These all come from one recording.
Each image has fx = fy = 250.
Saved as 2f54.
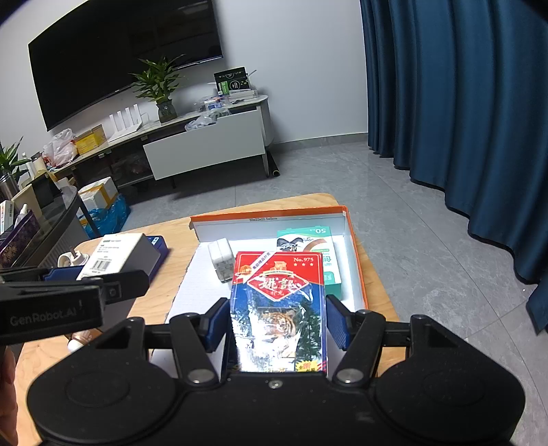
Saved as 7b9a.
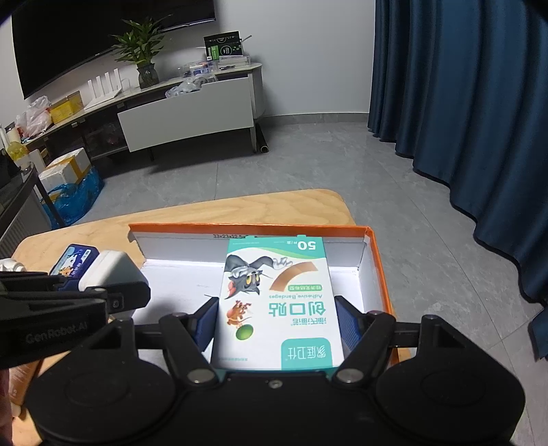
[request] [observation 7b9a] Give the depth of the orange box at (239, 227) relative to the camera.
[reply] 0.209m
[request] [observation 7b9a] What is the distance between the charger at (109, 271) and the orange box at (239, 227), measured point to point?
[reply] 0.109m
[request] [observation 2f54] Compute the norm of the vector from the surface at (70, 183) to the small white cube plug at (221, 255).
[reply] 1.532m
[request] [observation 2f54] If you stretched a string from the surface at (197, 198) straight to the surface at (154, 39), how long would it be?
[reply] 1.026m
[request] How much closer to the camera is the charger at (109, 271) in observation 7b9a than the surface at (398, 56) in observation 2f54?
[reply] 0.783m
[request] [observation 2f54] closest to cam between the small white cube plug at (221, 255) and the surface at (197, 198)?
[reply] The small white cube plug at (221, 255)
